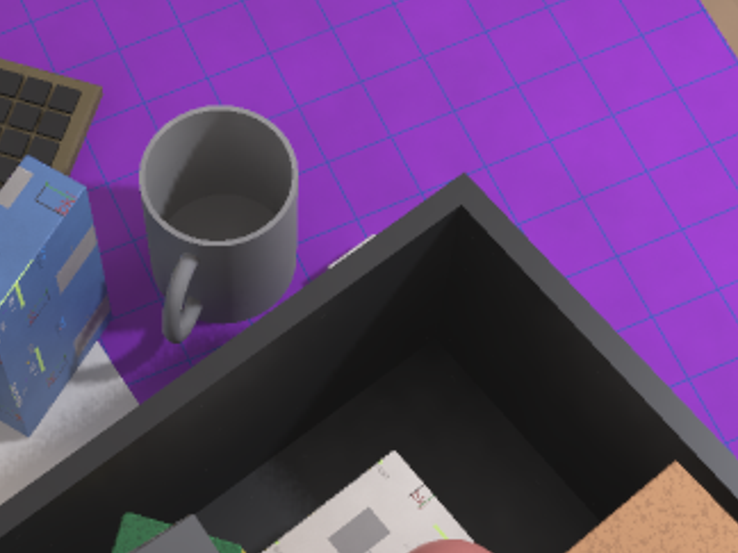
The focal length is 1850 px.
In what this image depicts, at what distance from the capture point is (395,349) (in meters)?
1.037

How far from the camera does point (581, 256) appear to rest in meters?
1.106

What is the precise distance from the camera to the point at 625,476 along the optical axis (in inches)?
37.84

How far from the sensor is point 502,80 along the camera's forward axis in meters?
1.154

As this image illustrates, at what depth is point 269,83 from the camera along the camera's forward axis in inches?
45.17

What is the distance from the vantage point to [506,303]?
37.48 inches
